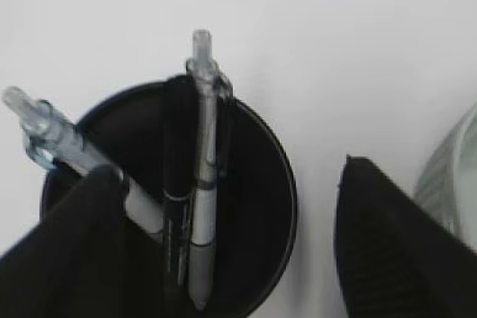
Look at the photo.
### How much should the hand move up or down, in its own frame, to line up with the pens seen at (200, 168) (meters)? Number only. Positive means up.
-0.038

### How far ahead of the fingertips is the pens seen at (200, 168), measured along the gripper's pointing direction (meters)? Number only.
0.075

